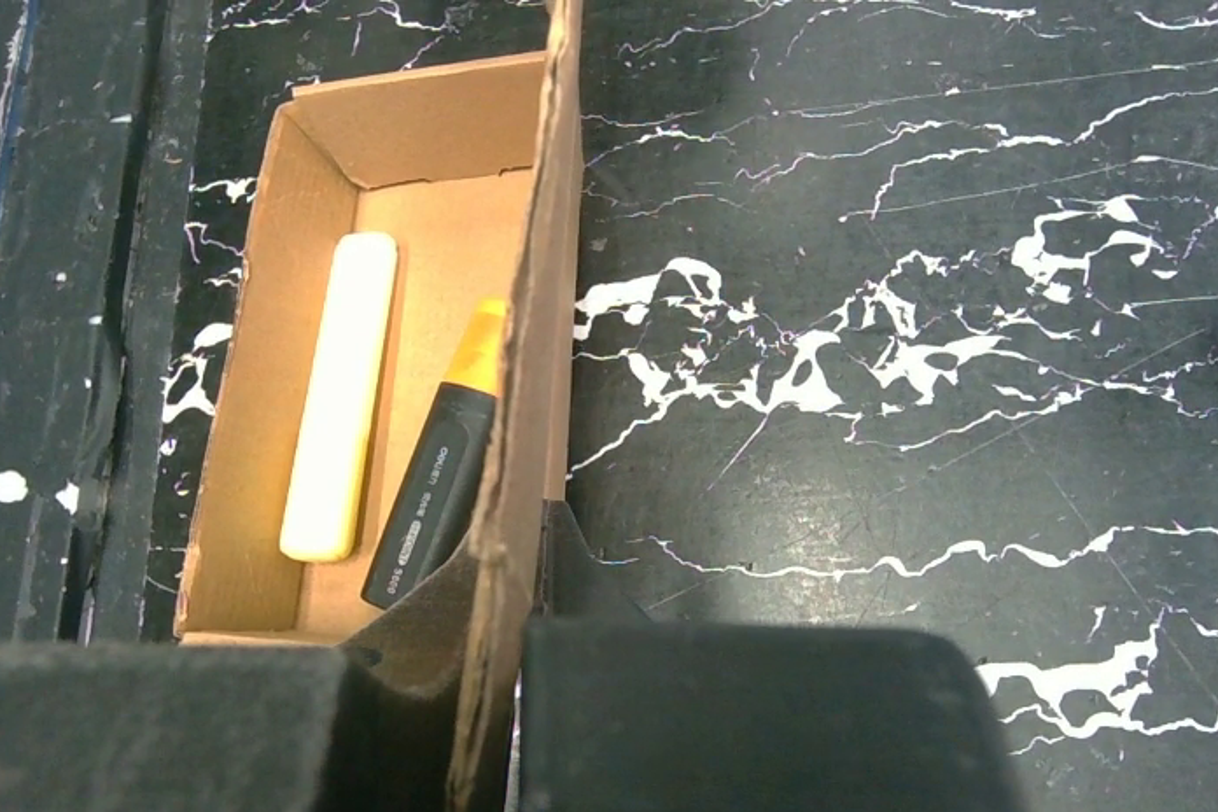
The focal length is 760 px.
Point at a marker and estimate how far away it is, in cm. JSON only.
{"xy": [321, 520], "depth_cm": 24.0}
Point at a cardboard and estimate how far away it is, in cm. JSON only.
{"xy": [427, 156], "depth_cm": 27.3}
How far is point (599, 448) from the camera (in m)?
0.26
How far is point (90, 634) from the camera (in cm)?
28.7
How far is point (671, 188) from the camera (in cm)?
27.2
